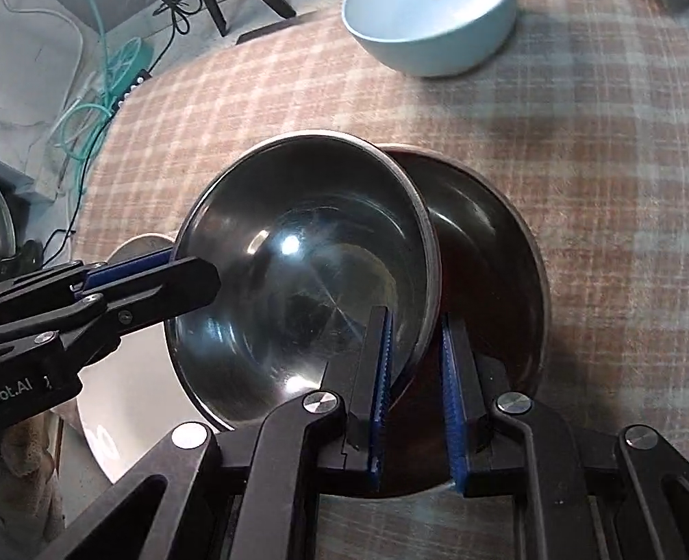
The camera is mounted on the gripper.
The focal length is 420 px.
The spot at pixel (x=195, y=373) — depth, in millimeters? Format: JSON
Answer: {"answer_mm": 158}
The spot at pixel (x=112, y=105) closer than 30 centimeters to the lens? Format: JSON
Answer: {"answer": false}
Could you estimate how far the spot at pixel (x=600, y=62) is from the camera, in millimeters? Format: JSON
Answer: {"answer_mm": 195}
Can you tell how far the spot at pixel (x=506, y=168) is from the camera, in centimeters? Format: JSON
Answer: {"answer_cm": 21.4}
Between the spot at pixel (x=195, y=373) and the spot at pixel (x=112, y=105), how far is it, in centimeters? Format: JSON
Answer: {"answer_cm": 49.2}
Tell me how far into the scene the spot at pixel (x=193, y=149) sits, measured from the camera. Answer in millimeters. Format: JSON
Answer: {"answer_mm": 352}
